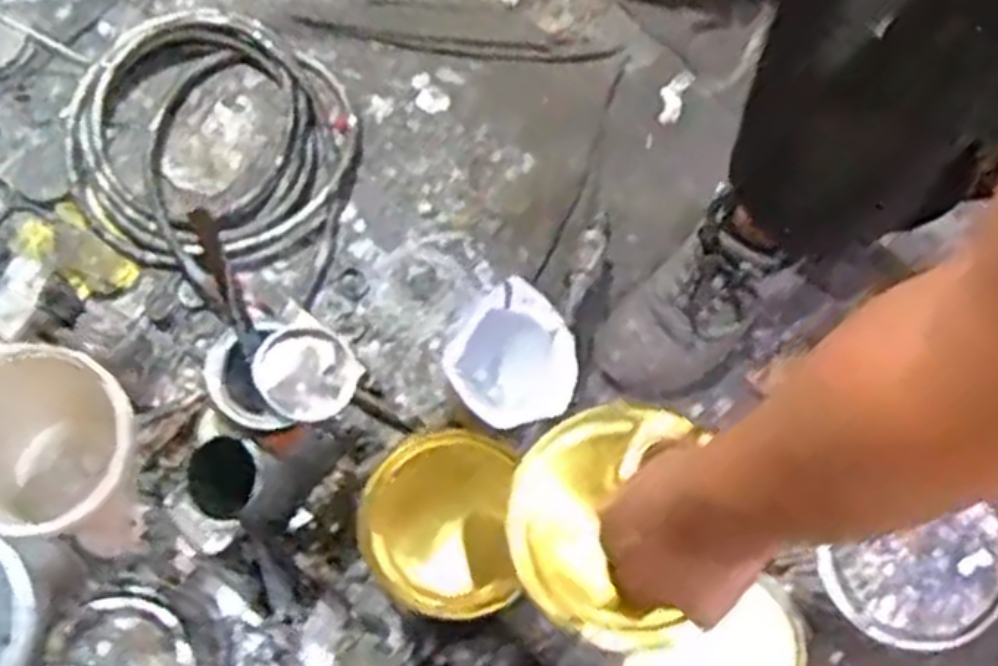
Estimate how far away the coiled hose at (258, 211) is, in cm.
120.1
